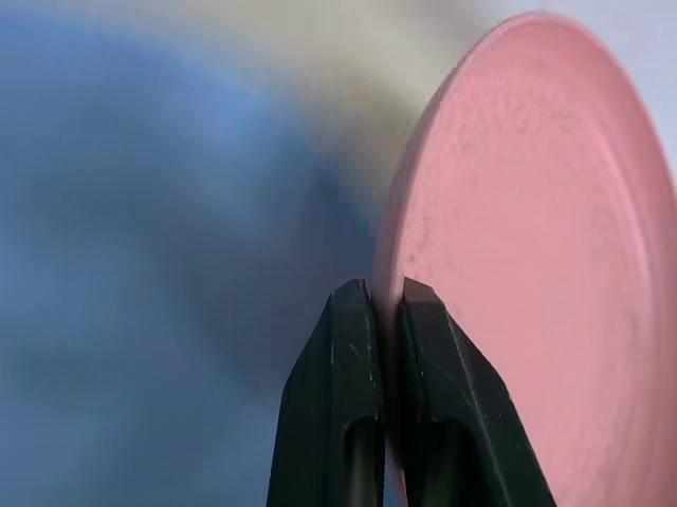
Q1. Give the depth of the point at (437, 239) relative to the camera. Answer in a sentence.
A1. The point at (437, 239) sits about 0.121 m away.

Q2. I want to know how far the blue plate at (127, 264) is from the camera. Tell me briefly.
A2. 0.130 m, roughly.

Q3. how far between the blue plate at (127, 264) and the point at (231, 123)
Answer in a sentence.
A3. It comes to 0.063 m.

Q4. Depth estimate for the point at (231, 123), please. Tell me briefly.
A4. Roughly 0.154 m from the viewpoint.

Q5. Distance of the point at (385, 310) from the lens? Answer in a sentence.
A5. The camera is 0.080 m from the point at (385, 310).

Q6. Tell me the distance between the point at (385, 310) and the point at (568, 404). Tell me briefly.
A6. approx 0.121 m

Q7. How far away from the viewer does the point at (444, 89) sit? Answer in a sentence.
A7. It's about 0.111 m away.

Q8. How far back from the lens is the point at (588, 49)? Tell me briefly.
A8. Roughly 0.161 m from the viewpoint.

